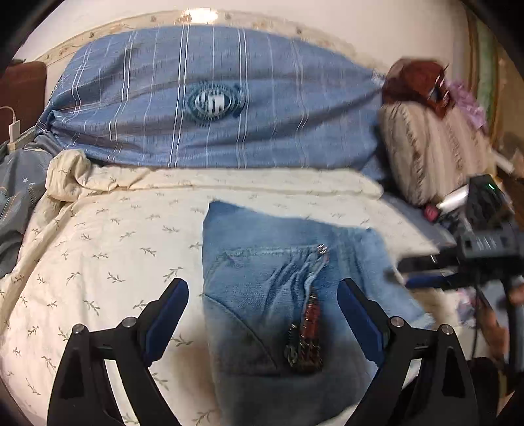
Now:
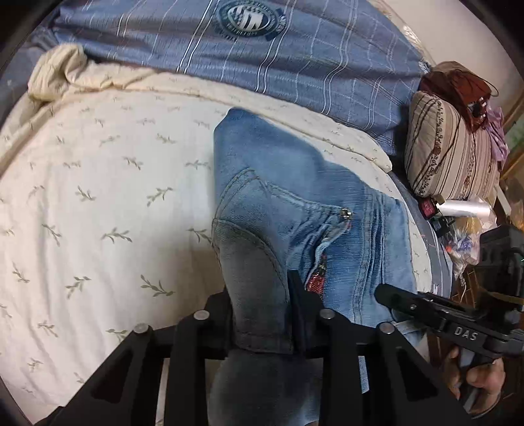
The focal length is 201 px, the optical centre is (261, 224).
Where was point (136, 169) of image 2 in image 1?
[152, 256]
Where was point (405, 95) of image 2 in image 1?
[373, 116]
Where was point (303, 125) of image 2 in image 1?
[285, 187]
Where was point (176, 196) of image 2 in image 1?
[185, 272]
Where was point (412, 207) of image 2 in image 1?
[412, 219]
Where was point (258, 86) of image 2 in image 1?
[239, 163]
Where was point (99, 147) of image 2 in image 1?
[120, 242]
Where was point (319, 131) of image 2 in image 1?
[301, 187]
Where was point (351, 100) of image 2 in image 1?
[325, 144]
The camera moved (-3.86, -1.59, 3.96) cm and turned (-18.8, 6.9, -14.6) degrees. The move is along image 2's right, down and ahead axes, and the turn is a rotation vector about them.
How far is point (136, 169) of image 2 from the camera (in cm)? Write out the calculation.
Same point in image 1: (152, 256)
Lens distortion: too large to triangulate
Depth by eye ~ 15.8 cm
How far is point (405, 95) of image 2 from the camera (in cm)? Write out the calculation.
Same point in image 1: (373, 116)
Lens distortion: too large to triangulate
Depth by eye ~ 42.1 cm
